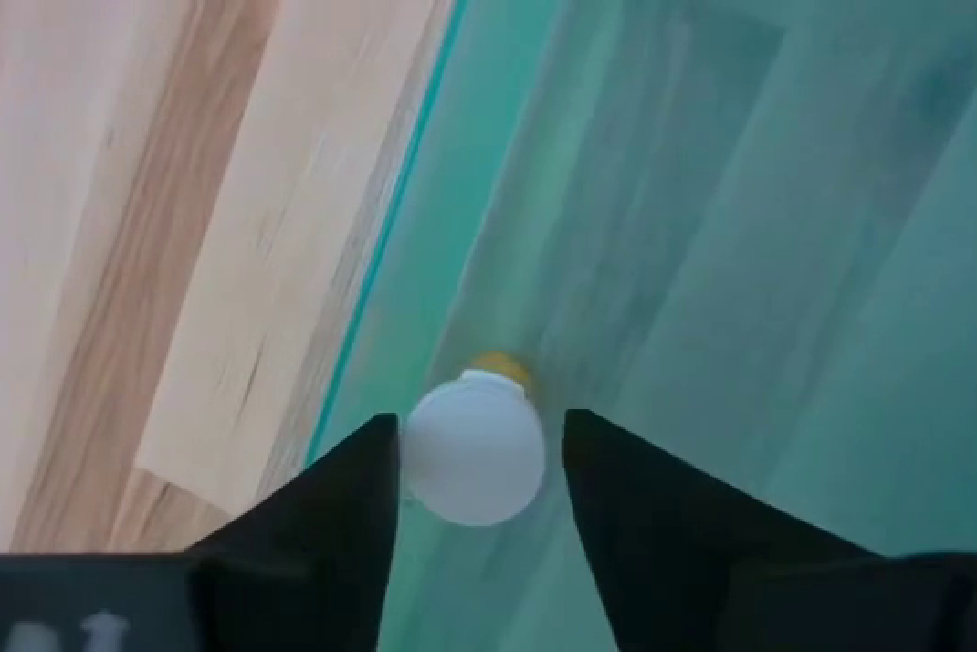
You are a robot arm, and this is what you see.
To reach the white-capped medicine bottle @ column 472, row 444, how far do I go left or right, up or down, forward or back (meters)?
left by 0.001 m, down by 0.003 m, forward by 0.003 m
